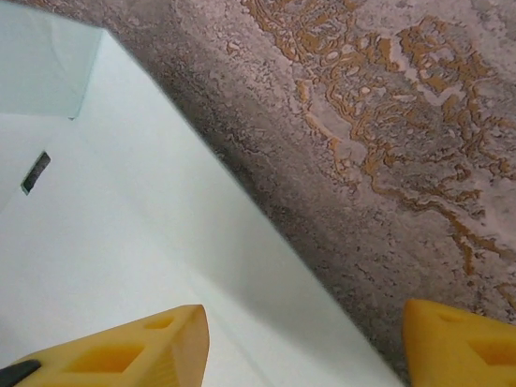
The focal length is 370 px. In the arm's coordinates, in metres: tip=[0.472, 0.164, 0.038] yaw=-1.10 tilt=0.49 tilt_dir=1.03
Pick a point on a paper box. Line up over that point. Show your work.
Paper box: at (129, 225)
Where the gripper would land: (315, 304)
Gap right in the picture ~ -0.066 m
Gap up in the picture ~ 0.021 m
Picture right, in the arm's axes = (cos(yaw), sin(yaw)) = (cos(-1.10), sin(-1.10)) = (0.454, -0.891)
Picture up, in the arm's axes = (-sin(yaw), cos(yaw)) = (0.891, 0.454)
Move = gap right * picture right + gap up * picture up = -0.066 * (0.454, -0.891) + 0.021 * (0.891, 0.454) = (-0.011, 0.068) m
Goal = tip + move = (0.472, 0.164) + (-0.011, 0.068) = (0.461, 0.232) m
Distance to move = sqrt((-0.011)**2 + 0.068**2) = 0.069 m
Already lined up (within 0.02 m)? 0.069 >= 0.02, so no
